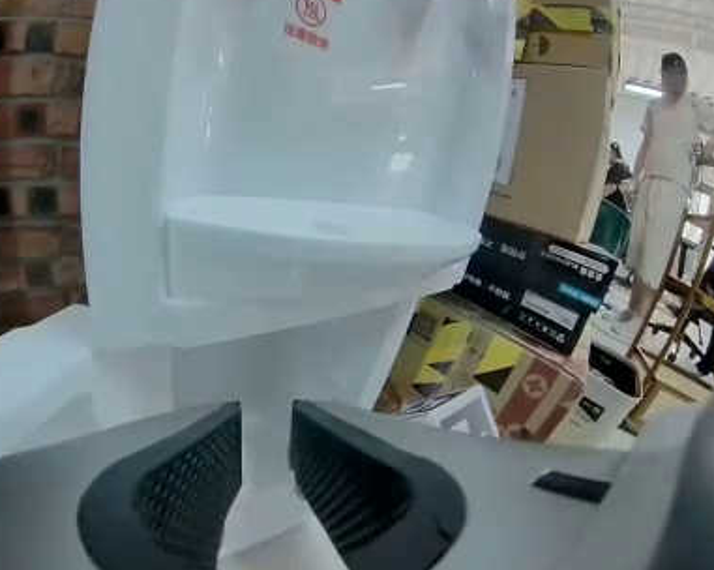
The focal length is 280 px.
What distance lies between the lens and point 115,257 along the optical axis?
0.242 ft

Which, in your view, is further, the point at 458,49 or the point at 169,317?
the point at 458,49

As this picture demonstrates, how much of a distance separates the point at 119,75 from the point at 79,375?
0.122 metres

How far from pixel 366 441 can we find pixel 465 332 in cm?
41.0

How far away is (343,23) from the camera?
12.0 cm

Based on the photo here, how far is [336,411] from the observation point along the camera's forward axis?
0.333ft

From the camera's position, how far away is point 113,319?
0.270 ft

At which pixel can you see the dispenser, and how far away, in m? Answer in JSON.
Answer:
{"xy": [310, 115], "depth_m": 0.133}

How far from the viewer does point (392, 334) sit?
326 mm

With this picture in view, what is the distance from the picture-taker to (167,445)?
0.064 meters

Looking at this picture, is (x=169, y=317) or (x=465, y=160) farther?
(x=465, y=160)

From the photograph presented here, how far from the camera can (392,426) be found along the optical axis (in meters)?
0.092

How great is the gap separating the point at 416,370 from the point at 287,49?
48.9 cm

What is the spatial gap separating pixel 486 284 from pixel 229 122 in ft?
1.541

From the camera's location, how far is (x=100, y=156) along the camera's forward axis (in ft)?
0.188

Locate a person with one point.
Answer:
(662, 152)

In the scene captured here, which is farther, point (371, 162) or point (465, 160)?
point (465, 160)

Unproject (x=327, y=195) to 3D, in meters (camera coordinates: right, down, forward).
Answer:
(-0.017, -0.054, 0.167)

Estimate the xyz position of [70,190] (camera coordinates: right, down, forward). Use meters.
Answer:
(-0.404, -0.131, 0.255)
